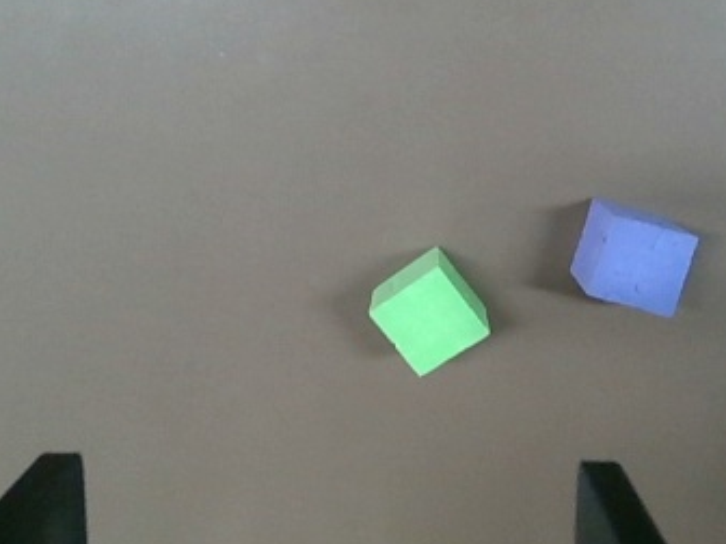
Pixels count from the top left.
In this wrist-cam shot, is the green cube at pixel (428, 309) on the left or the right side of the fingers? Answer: Right.
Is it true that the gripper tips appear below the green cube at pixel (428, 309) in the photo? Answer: Yes.
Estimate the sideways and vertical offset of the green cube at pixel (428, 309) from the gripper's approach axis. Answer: 40 mm right and 57 mm down.
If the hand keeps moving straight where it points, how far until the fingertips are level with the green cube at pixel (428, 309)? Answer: 407 mm.
